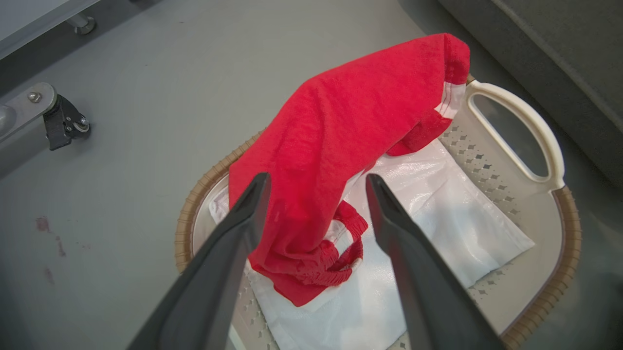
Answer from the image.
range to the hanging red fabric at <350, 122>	18 centimetres
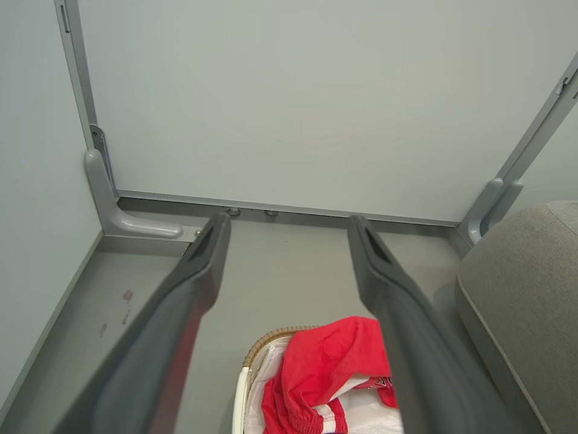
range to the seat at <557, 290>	42 centimetres
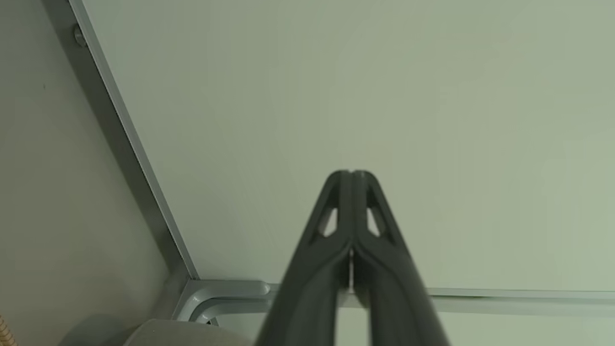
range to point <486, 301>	82 centimetres
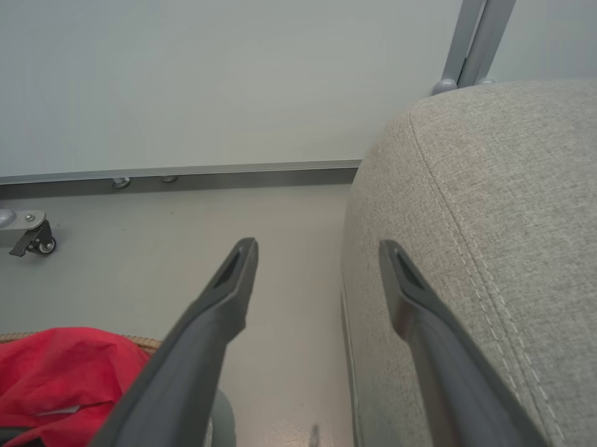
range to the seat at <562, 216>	14 centimetres
